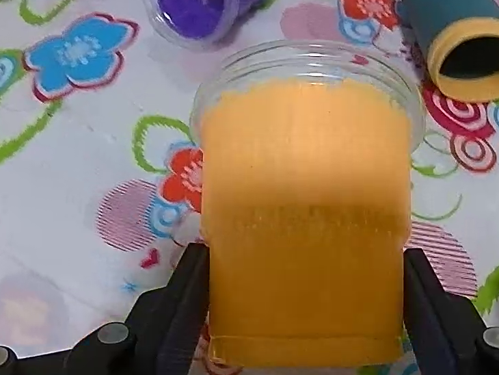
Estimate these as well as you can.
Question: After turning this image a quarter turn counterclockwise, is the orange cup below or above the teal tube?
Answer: below

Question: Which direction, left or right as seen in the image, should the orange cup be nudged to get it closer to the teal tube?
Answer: right

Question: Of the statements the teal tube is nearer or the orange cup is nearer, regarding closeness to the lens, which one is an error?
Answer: the teal tube is nearer

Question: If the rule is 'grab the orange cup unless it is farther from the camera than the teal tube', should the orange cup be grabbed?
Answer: yes

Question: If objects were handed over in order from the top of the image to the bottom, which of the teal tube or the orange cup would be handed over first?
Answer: the teal tube

